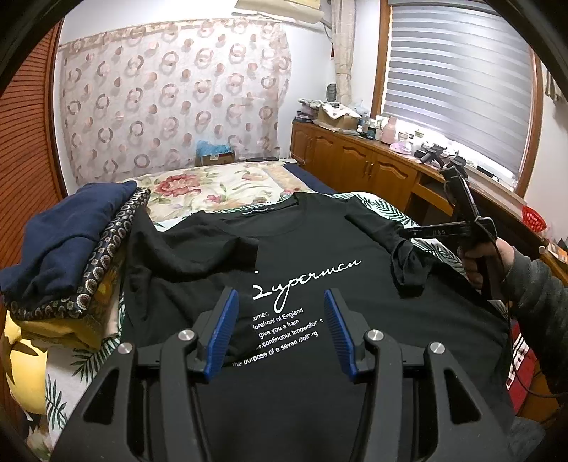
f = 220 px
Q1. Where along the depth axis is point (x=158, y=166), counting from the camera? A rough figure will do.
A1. About 1.7 meters.

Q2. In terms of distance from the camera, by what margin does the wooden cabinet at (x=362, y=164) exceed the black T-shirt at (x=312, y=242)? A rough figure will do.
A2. About 1.2 meters.

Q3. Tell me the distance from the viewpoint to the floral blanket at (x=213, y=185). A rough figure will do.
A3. About 1.1 meters.

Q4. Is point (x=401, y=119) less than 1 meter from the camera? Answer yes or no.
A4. No.

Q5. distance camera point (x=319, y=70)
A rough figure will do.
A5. About 1.9 meters.

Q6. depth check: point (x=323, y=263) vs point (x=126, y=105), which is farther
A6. Point (x=126, y=105).

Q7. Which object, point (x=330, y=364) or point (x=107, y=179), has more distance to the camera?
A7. Point (x=107, y=179).

